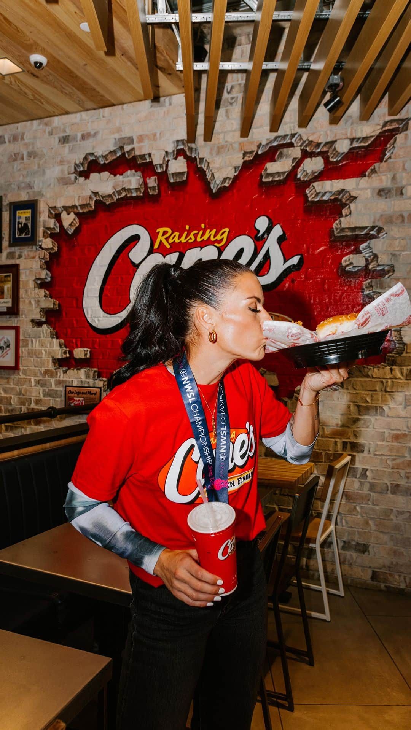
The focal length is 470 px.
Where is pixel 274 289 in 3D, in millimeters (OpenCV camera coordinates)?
(512, -559, 3480)

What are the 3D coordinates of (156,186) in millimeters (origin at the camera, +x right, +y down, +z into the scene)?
(-389, -1434, 3764)

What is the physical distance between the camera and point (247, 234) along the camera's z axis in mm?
3531

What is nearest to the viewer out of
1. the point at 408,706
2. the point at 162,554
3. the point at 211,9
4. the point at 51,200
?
the point at 162,554

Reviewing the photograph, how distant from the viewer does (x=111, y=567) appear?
1513 mm

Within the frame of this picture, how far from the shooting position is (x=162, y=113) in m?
3.71

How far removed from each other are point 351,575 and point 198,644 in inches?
99.7

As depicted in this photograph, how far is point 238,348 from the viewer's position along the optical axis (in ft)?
3.94

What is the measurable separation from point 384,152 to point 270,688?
10.7ft

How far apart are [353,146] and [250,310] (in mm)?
2623

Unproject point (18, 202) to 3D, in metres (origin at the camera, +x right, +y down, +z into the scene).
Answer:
(-1.68, -1.47, 4.23)

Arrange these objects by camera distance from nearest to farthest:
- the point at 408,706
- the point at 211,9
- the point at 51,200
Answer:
1. the point at 408,706
2. the point at 211,9
3. the point at 51,200

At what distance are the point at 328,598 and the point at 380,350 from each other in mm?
2527

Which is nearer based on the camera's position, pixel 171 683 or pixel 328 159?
pixel 171 683

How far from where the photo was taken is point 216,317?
1.22m

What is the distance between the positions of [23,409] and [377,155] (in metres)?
3.52

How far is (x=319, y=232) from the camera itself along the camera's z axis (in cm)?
336

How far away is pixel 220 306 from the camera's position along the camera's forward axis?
3.97 feet

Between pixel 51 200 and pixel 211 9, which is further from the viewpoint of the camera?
pixel 51 200

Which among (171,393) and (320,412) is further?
(320,412)

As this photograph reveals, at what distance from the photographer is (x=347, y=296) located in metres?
3.30

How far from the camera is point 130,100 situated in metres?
3.75

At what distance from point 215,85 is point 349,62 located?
84cm
